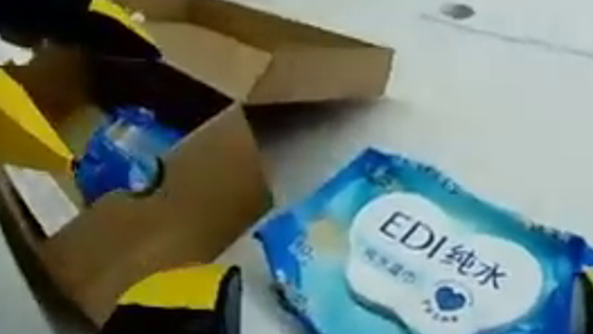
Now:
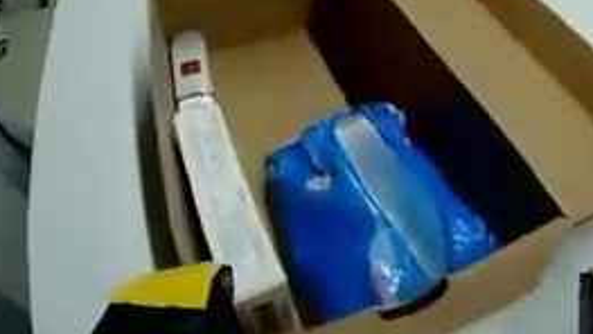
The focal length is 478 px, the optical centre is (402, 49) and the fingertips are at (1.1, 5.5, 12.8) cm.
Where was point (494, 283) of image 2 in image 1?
[217, 165]
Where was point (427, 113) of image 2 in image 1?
[177, 110]
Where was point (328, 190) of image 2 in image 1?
[105, 166]
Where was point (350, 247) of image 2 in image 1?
[121, 186]
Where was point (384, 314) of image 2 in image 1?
[132, 197]
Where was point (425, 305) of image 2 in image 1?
[158, 186]
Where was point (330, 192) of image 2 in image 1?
[106, 166]
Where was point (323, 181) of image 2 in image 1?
[102, 164]
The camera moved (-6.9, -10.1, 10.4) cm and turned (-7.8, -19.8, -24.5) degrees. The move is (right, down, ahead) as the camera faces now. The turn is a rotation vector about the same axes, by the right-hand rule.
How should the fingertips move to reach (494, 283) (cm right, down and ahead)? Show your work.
Match in image 1: (217, 165)
Lens distortion: too large to triangulate
Depth by eye ≈ 18.9 cm
Right of the camera ≈ 4.0 cm
Down from the camera ≈ 10.2 cm
Offset = (right, down, depth) - fingertips = (4.0, 10.2, 18.9) - (1.1, 5.5, 12.8) = (2.9, 4.7, 6.1) cm
Would closing now pinch that exact spot? no
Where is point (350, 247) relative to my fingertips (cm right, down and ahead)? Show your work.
Match in image 1: (121, 186)
Lens distortion: large, but it mostly cancels out here
Corrected for the turn = (121, 186) rotated by (7.8, 19.8, 24.5) degrees = (297, 28)
Disparity in y = 28 - 247 = -219 px
Pixels from centre = 28 - 49 = -21 px
Depth = (focal length × move down - pixels from centre × move ahead) / disparity = (478 × (-10.1) - (-21) × 10.4) / (-219) = (-4827.8 - (-218.4)) / (-219) = -4609.4 / (-219) = 21.0 cm
Right of the camera ≈ -2.5 cm
Down from the camera ≈ 9.3 cm
Offset = (right, down, depth) - fingertips = (-2.5, 9.3, 21.0) - (1.1, 5.5, 12.8) = (-3.6, 3.8, 8.2) cm
Would closing now pinch that exact spot? no
